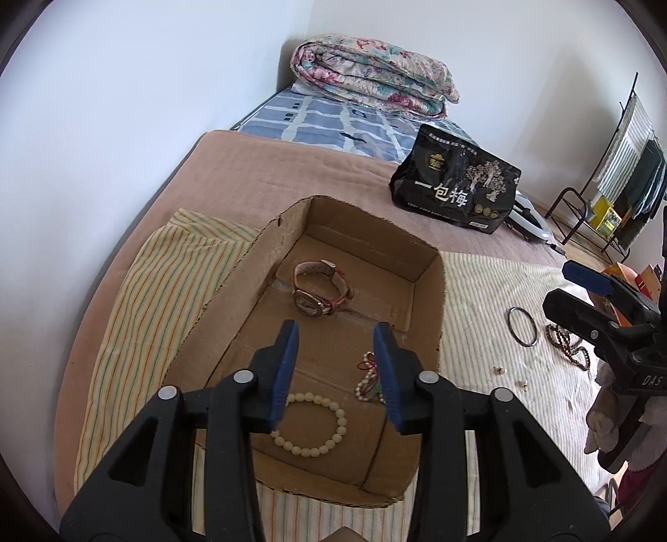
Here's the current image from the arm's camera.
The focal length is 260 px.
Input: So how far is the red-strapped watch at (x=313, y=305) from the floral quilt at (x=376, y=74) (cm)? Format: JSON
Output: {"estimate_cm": 103.8}
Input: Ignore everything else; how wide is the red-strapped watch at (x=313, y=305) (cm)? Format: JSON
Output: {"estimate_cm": 5.7}
